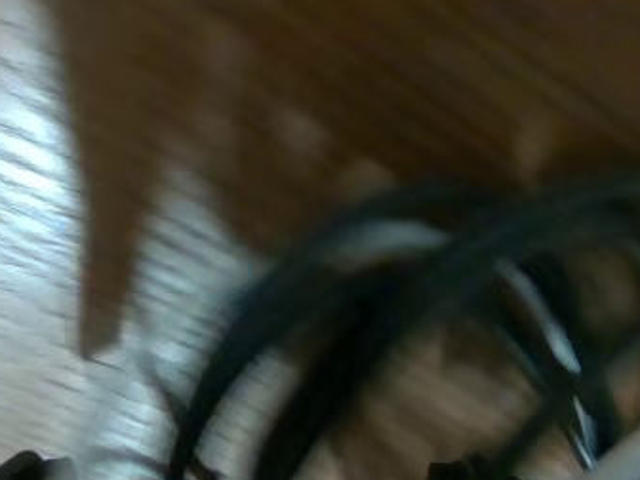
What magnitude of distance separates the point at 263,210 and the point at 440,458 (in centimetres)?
6.3

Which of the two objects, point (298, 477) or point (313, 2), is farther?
point (298, 477)

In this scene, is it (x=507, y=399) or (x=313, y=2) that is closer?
(x=313, y=2)

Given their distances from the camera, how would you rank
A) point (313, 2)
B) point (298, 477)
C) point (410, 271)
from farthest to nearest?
point (298, 477) → point (410, 271) → point (313, 2)

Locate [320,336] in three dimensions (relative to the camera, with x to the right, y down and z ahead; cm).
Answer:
(0.0, 1.6, 10.3)

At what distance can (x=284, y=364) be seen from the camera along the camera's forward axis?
10.6 cm

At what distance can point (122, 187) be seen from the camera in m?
0.09

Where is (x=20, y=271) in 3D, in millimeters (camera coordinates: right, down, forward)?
(-47, 5, 92)

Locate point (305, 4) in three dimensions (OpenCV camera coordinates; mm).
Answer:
(-2, -29, 77)

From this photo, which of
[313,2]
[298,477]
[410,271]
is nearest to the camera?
[313,2]

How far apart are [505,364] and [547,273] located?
19 mm

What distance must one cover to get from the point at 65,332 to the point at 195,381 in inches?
0.93

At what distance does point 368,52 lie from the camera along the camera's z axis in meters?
0.08

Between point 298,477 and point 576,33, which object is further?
point 298,477

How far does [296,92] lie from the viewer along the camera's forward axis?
0.08 metres

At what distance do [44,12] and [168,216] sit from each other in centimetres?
3.1

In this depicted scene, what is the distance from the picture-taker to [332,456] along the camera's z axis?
0.387 ft

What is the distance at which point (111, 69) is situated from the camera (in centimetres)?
7.8

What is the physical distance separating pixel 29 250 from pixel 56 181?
0.01 meters

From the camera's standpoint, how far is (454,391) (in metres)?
0.11

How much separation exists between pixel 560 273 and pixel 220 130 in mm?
57

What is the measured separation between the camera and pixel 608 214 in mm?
96

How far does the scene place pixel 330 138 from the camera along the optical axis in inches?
3.38
